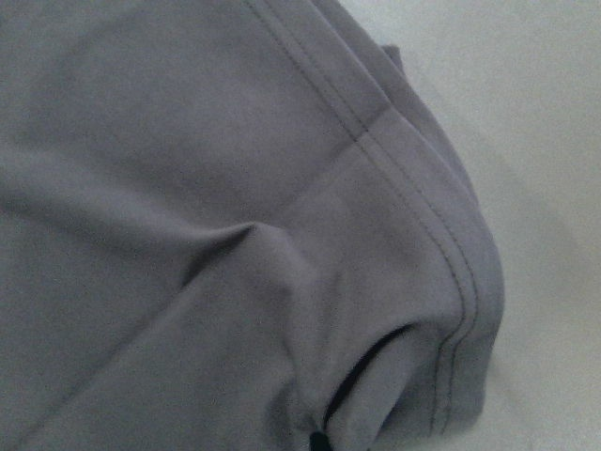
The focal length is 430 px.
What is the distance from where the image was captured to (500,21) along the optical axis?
0.614ft

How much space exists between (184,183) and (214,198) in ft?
0.048

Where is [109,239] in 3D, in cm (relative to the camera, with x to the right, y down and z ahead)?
(-8.1, 0.6, 18.3)

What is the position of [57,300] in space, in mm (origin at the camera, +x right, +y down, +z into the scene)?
(-104, 33, 186)

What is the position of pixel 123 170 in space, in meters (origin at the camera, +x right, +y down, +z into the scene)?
(-0.077, -0.023, 0.187)

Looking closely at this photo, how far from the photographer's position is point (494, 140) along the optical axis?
0.184m

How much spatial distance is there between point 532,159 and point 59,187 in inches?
7.90

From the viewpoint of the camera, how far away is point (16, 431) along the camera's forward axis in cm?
17.8

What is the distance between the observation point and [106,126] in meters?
0.190

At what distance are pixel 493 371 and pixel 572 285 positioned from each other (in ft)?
0.158

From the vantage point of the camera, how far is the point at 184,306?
7.03 inches

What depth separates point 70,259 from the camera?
0.613 feet

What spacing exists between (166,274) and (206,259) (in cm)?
1.8

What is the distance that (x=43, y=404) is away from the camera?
179mm

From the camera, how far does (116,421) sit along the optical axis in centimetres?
17.5

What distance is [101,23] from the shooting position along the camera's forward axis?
19.4cm

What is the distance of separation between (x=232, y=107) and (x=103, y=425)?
0.141 metres

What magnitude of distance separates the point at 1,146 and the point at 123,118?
0.056 m
